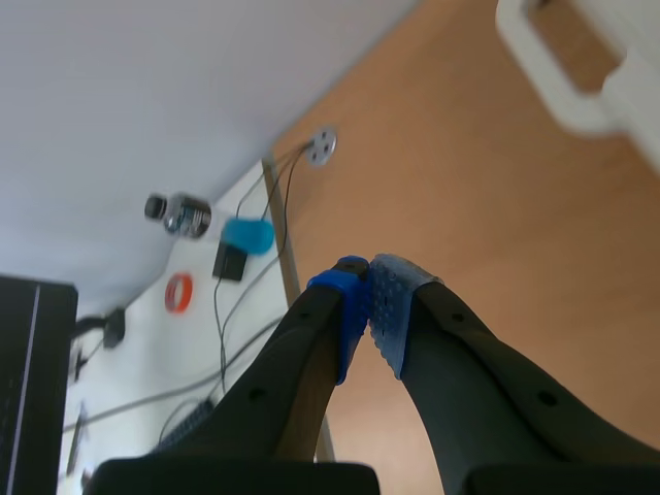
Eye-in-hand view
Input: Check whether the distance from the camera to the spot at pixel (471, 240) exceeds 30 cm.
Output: yes
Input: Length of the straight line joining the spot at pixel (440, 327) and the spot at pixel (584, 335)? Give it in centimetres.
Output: 38.4 cm
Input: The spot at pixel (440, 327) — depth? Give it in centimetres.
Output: 8.5 cm
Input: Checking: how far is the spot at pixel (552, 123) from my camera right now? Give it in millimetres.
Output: 452 mm
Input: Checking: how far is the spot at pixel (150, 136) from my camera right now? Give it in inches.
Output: 29.0 in
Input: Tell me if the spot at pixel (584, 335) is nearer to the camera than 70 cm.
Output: yes
